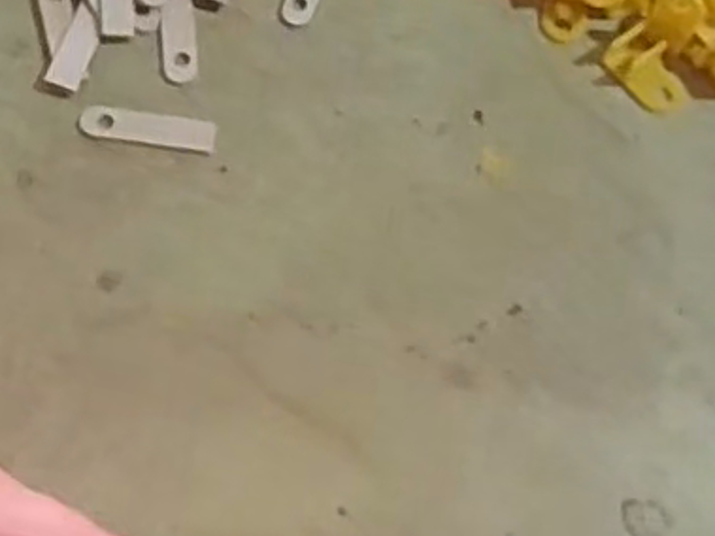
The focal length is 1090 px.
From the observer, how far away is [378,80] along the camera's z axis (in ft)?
1.062

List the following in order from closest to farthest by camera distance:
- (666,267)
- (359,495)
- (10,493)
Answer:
(10,493), (359,495), (666,267)

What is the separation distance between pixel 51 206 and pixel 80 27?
5.8 cm

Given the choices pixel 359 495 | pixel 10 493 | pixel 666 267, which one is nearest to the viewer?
pixel 10 493

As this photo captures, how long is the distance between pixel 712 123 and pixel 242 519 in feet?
0.588

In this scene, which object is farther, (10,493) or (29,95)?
(29,95)

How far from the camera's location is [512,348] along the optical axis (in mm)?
297

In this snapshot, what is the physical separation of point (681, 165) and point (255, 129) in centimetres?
12.6

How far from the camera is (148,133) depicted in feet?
1.016

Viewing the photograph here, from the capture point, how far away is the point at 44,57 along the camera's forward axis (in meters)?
0.317

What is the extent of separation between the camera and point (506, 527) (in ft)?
0.919

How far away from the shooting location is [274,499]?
27.7cm

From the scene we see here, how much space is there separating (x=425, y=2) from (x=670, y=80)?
0.078 meters

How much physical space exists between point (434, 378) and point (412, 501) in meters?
0.033

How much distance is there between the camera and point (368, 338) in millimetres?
294

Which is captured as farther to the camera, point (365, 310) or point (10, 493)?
point (365, 310)

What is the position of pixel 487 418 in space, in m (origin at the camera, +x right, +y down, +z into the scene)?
(0.034, 0.039, 0.289)

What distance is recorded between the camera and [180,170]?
0.308 metres

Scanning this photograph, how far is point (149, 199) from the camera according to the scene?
0.304 meters

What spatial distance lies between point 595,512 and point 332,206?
106 millimetres

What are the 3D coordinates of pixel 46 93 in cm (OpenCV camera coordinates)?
(-9.1, -5.1, 31.2)

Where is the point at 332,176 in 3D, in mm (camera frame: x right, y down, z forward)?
(-7, -26, 311)

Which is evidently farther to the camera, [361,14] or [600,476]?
[361,14]
